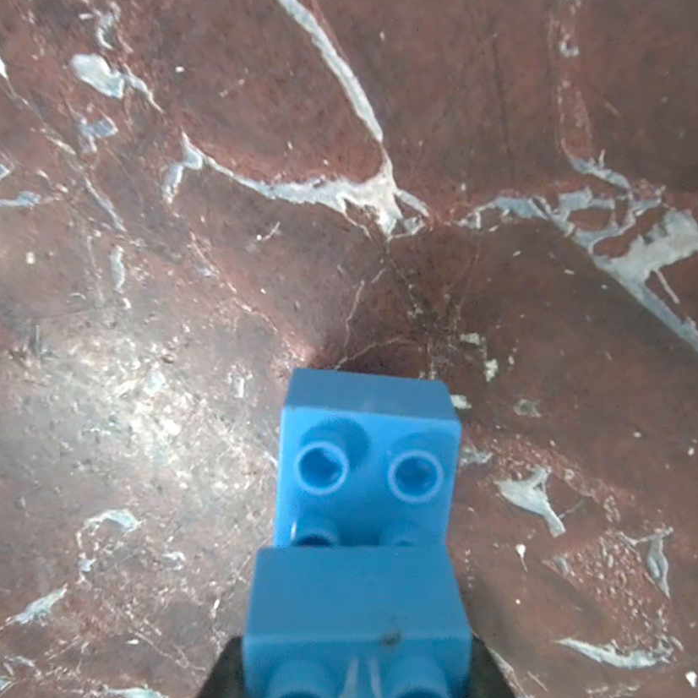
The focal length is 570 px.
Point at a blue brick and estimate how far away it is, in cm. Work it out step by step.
Pixel: (356, 618)
Endpoints: (247, 690), (465, 684)
Size in the image = sqrt((465 - 247)^2 + (690 - 684)^2) = 218 px
Actual size ≈ 3.1 cm
Distance from the camera = focal length * actual size / size in the image = 570 * 3.1 / 218 = 8.1 cm
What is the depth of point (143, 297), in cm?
15.2
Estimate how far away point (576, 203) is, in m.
0.145
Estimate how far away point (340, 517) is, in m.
0.102
